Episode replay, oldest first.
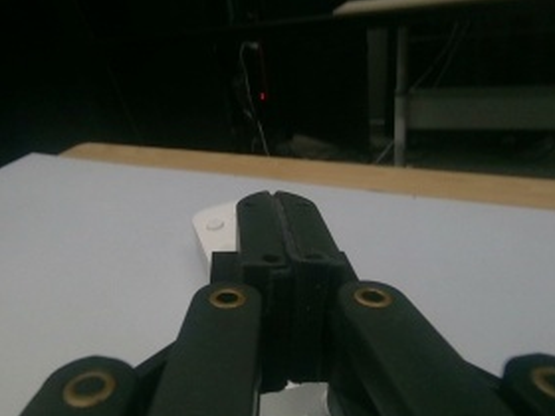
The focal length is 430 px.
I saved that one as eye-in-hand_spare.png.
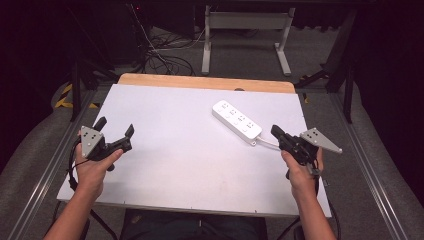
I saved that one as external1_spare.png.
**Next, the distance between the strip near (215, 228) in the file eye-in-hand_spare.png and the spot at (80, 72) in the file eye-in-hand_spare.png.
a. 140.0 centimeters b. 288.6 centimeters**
a

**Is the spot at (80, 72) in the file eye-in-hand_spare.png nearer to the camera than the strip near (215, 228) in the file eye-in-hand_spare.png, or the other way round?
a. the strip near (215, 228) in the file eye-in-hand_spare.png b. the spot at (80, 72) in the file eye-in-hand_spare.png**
a

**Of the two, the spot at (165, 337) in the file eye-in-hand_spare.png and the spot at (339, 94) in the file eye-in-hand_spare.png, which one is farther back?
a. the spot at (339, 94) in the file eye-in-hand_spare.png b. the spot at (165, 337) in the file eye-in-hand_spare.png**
a

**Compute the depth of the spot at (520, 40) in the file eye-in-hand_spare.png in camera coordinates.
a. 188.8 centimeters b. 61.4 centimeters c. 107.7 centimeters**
a

